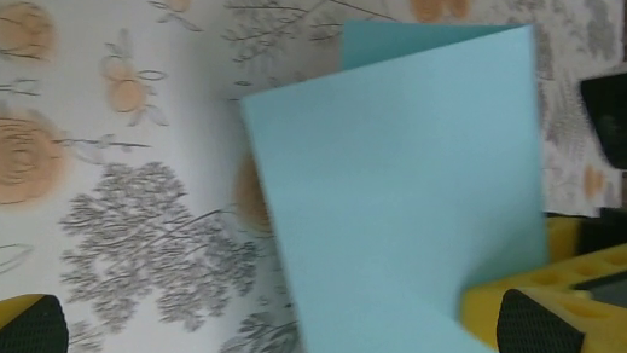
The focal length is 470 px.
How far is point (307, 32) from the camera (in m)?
0.23
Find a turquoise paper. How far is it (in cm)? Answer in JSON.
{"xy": [400, 166], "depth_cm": 16.0}
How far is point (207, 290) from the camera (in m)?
0.19
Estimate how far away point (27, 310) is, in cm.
8.2
